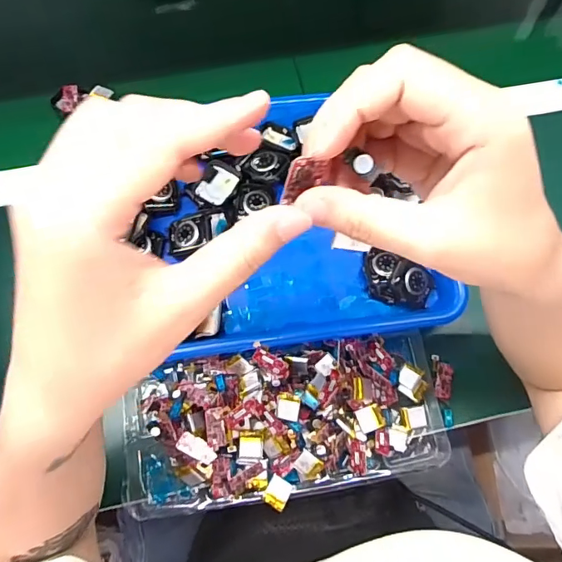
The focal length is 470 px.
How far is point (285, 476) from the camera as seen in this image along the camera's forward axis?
15.00 inches

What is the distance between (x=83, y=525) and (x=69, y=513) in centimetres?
2.1

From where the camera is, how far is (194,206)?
446 millimetres

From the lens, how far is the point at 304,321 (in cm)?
41.4

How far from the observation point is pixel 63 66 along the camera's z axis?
1684 millimetres

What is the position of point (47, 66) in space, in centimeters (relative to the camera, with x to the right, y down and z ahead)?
(-82.0, -75.3, 165.9)

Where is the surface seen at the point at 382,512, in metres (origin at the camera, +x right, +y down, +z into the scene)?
(0.100, 0.227, 0.463)

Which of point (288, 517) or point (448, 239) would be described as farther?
point (288, 517)

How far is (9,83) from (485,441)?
1755mm

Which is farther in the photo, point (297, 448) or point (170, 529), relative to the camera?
point (170, 529)

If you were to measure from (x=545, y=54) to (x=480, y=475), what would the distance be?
3.111ft

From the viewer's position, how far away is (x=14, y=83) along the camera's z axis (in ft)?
5.22

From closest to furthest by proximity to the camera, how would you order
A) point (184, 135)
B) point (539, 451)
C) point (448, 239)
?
point (184, 135), point (448, 239), point (539, 451)

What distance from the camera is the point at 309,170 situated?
0.600 feet

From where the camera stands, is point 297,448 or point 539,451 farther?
point 297,448

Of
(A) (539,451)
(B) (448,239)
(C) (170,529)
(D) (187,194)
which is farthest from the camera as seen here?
(C) (170,529)

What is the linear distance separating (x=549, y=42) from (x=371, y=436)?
1.06m

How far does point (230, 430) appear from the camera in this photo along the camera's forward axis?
373 mm

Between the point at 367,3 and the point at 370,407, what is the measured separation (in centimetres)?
192.2

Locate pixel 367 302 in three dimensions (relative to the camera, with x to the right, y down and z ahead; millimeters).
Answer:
(77, 19, 425)

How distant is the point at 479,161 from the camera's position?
17.0cm

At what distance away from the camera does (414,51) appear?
0.531 feet

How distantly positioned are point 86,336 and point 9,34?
5.907ft
